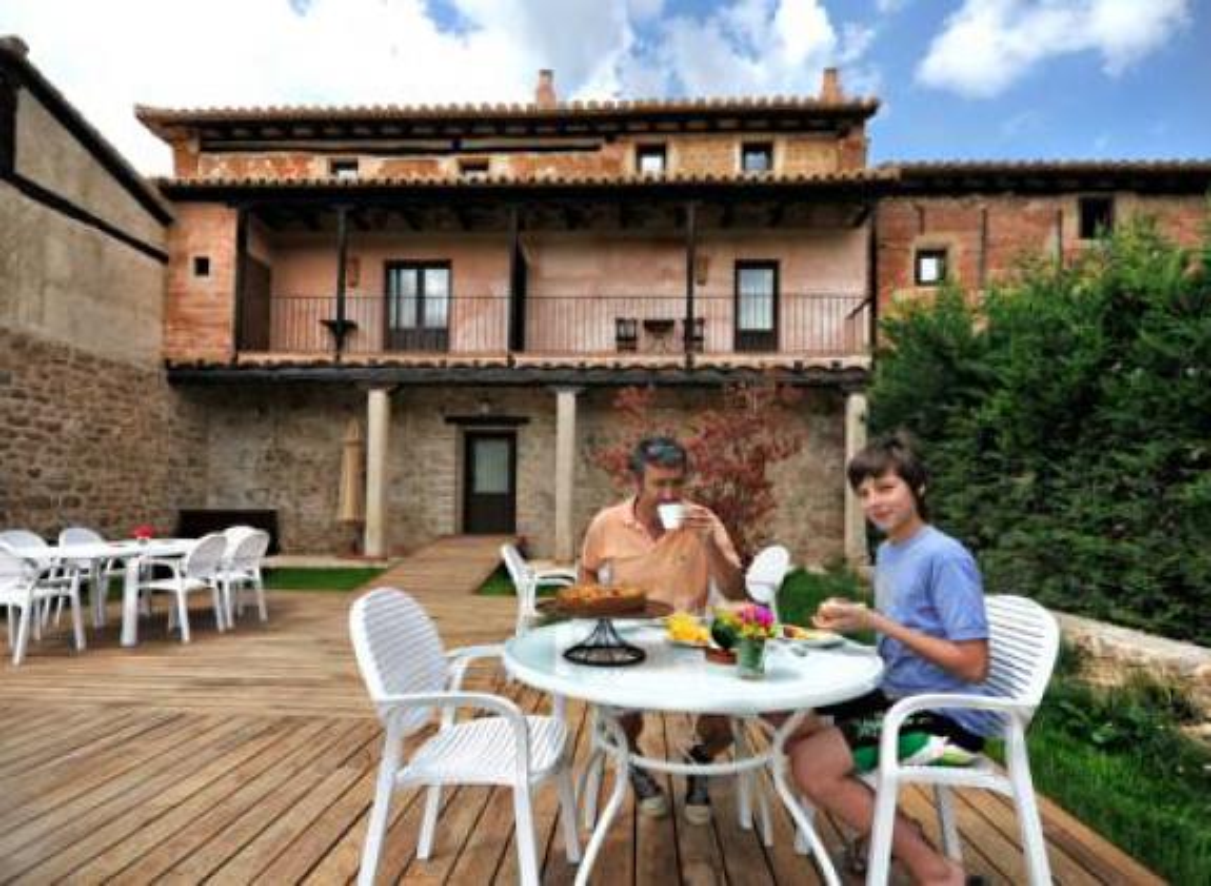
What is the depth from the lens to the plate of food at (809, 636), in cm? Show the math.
Opposite edges: (781, 630), (845, 642)
Real size across the view ≈ 20.7 cm
Size in pixels = sqrt((845 - 781)^2 + (642 - 630)^2) = 65 px
Focal length ≈ 680 px
Distance = focal length * real size / size in pixels = 680 * 20.7 / 65 = 216.6 cm
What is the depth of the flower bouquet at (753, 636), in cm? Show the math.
Opposite edges: (754, 603), (756, 678)
Real size across the view ≈ 19.5 cm
Size in pixels = sqrt((756 - 754)^2 + (678 - 603)^2) = 75 px
Distance = focal length * real size / size in pixels = 680 * 19.5 / 75 = 176.8 cm
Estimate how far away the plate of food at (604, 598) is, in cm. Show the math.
Opposite edges: (538, 607), (669, 607)
Real size across the view ≈ 37.3 cm
Size in pixels = 669 - 538 = 131 px
Distance = focal length * real size / size in pixels = 680 * 37.3 / 131 = 193.6 cm
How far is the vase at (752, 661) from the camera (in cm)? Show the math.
Opposite edges: (751, 637), (751, 679)
Real size across the view ≈ 10.9 cm
Size in pixels = 679 - 637 = 42 px
Distance = focal length * real size / size in pixels = 680 * 10.9 / 42 = 176.5 cm
